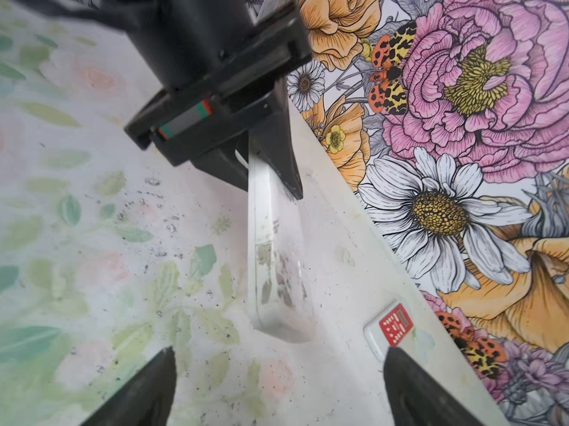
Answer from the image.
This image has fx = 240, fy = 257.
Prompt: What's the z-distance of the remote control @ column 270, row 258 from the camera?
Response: Maybe 11.4 cm.

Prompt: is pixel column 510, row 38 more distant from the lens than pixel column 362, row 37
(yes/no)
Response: No.

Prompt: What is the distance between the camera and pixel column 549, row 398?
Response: I'd estimate 44.4 cm.

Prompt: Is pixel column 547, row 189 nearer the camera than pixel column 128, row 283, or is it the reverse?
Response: Pixel column 128, row 283 is in front.

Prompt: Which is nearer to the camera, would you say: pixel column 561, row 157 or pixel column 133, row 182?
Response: Pixel column 133, row 182, it seems.

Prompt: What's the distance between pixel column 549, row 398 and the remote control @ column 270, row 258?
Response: Estimated: 68.4 cm.

